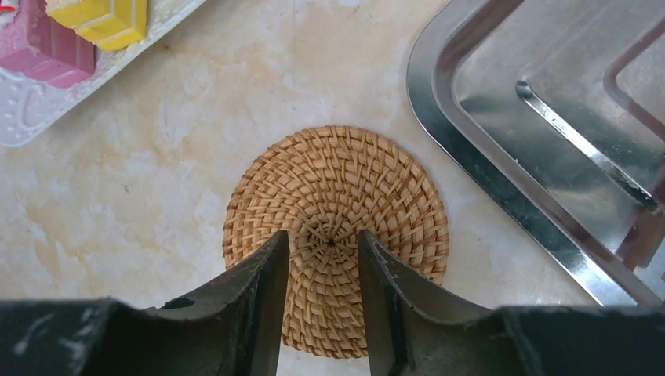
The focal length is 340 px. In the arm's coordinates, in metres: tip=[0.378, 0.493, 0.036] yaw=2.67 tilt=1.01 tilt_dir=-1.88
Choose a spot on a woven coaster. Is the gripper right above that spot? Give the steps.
Woven coaster: at (333, 183)
Going straight down, the gripper lands at: (329, 236)
Error right in the picture ≈ 0.003 m
Error up in the picture ≈ 0.025 m
Picture right, in the arm's axes = (cos(yaw), sin(yaw)) = (cos(2.67), sin(2.67)) = (-0.891, 0.454)
Picture up, in the arm's axes = (-sin(yaw), cos(yaw)) = (-0.454, -0.891)
Move = error right × picture right + error up × picture up = 0.003 × (-0.891, 0.454) + 0.025 × (-0.454, -0.891) = (-0.014, -0.021) m
Target = tip + move = (0.378, 0.493) + (-0.014, -0.021) = (0.364, 0.472) m
Length of the move = √((-0.014)² + (-0.021)²) = 0.025 m
Lined up (within 0.02 m)? 0.025 ≥ 0.02, so no
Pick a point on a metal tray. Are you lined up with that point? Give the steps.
Metal tray: at (536, 76)
Going straight down, the gripper lands at: (329, 236)
Error right in the picture ≈ 0.091 m
Error up in the picture ≈ 0.068 m
Picture right, in the arm's axes = (cos(yaw), sin(yaw)) = (cos(2.67), sin(2.67)) = (-0.891, 0.454)
Picture up, in the arm's axes = (-sin(yaw), cos(yaw)) = (-0.454, -0.891)
Move = error right × picture right + error up × picture up = 0.091 × (-0.891, 0.454) + 0.068 × (-0.454, -0.891) = (-0.112, -0.019) m
Target = tip + move = (0.378, 0.493) + (-0.112, -0.019) = (0.266, 0.474) m
Length of the move = √((-0.112)² + (-0.019)²) = 0.114 m
Lined up (within 0.02 m)? 0.114 ≥ 0.02, so no
